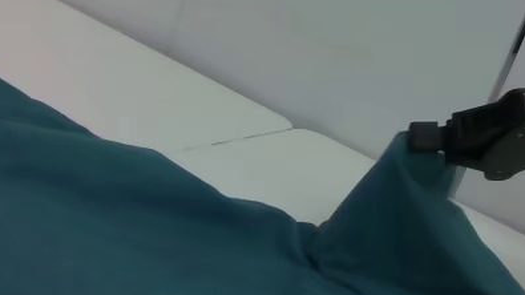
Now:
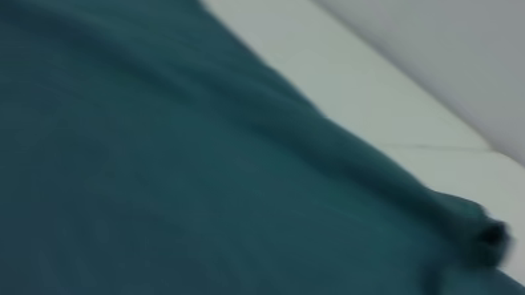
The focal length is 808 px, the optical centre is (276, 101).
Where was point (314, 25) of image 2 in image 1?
[91, 42]
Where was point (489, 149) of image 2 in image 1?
[294, 128]
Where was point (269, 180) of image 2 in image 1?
[31, 227]
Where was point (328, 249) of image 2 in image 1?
[106, 287]
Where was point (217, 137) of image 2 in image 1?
out of view
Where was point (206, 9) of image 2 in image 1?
out of view
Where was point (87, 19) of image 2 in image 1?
out of view
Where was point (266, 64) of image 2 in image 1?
[28, 96]
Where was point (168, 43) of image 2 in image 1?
out of view
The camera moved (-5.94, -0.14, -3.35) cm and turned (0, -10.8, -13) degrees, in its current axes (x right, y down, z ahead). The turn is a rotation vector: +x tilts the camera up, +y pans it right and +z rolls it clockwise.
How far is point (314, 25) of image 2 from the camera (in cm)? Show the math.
In image 1: (91, 42)
Lens distortion: small
Without the rotation = (91, 42) rotated by (0, 10.8, 13) degrees = (263, 21)
Shift in x = 263 - 314 = -51 px
Pixels from centre = 263 - 276 = -13 px
Depth = (focal length × move right - pixels from centre × move ahead) / shift = (808 × (-5.94) - (-13) × (-3.35)) / (-51) = (-4799.52 - 43.55) / (-51) = -4843.07 / (-51) = 95.0 cm
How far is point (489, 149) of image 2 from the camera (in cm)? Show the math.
In image 1: (294, 128)
Lens distortion: small
Without the rotation = (294, 128) rotated by (0, 10.8, 13) degrees = (441, 150)
Shift in x = 441 - 489 = -48 px
Pixels from centre = 441 - 276 = 165 px
Depth = (focal length × move right - pixels from centre × move ahead) / shift = (808 × (-5.94) - 165 × (-3.35)) / (-48) = (-4799.52 - (-552.75)) / (-48) = -4246.77 / (-48) = 88.5 cm
